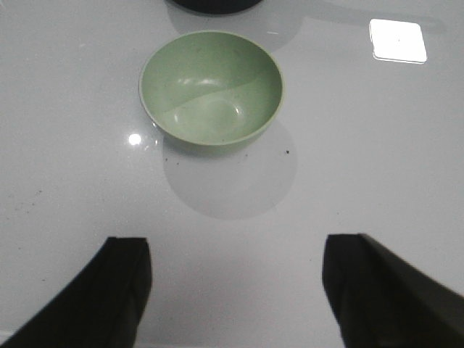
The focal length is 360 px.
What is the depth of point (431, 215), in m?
0.349
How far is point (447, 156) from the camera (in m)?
0.382
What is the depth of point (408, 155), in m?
0.380
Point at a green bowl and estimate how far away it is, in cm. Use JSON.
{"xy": [212, 86], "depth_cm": 40.4}
